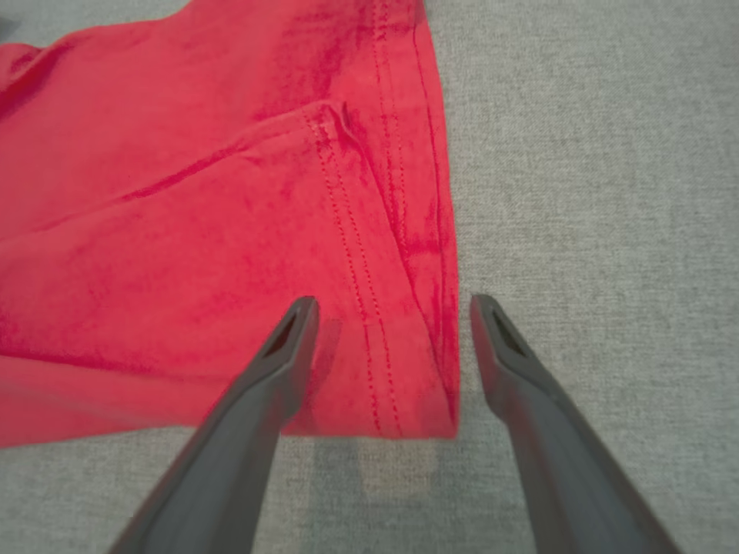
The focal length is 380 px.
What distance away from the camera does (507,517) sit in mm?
109

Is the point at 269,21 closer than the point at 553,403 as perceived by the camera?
No

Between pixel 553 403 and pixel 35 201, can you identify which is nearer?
pixel 553 403

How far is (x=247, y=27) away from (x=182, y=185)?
0.263ft

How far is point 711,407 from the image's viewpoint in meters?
0.109

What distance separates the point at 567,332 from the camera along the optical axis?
0.391ft

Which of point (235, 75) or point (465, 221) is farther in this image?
point (235, 75)

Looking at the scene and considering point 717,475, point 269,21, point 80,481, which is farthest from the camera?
point 269,21

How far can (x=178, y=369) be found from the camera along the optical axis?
135 millimetres

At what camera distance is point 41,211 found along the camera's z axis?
161 millimetres

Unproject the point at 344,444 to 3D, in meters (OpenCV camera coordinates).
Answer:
(-0.008, 0.053, 0.120)

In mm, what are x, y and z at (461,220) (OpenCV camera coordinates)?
(33, -20, 134)

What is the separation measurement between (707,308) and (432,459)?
0.327 feet

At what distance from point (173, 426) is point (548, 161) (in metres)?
0.163

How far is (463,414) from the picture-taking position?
118mm

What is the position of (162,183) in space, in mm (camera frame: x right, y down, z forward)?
(-84, -38, 153)

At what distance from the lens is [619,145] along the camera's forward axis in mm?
135

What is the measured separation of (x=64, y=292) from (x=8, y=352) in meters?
0.031

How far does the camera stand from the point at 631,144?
13.5 cm

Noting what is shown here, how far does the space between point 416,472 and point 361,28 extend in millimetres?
169

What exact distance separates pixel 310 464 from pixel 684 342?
0.405 feet

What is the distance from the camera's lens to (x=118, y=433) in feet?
0.437

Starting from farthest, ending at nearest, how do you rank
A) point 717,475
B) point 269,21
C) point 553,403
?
point 269,21 > point 717,475 > point 553,403
